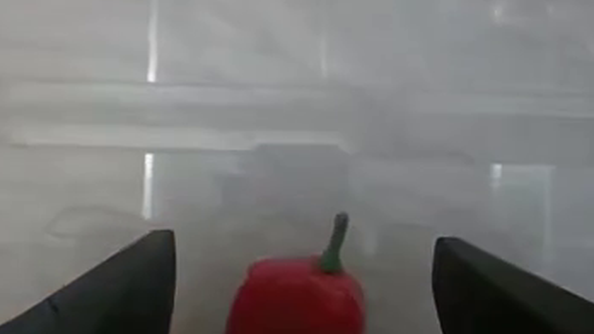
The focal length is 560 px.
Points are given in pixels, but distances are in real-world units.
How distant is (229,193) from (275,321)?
0.035 m

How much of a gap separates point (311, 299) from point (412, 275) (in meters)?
0.032

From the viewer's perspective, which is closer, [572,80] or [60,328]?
[60,328]

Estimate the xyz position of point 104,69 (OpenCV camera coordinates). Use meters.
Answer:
(-0.050, -0.025, 0.139)

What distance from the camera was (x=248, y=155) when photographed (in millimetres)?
139

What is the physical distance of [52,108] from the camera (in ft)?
0.453

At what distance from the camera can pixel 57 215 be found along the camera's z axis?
5.36 inches

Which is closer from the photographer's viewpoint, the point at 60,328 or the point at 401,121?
the point at 60,328

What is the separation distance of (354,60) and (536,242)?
64mm

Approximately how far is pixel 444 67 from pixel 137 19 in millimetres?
80

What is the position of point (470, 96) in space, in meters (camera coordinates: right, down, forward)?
(0.043, -0.018, 0.143)

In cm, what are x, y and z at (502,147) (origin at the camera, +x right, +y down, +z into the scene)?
(5.1, -0.5, 14.2)

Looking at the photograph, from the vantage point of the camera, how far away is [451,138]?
14.2 cm

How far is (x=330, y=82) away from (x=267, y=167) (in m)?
0.027

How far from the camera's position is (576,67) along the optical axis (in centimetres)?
14.4

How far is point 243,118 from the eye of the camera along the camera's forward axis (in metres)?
0.140

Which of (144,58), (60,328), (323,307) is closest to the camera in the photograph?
(60,328)

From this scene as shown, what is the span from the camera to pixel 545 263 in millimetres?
141

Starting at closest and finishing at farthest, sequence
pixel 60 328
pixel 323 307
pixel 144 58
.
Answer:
pixel 60 328 → pixel 323 307 → pixel 144 58

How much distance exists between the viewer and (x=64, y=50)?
0.139 m

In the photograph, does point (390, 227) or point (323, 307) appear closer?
point (323, 307)

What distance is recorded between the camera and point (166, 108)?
0.139 meters

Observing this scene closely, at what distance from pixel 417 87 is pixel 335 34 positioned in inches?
0.97
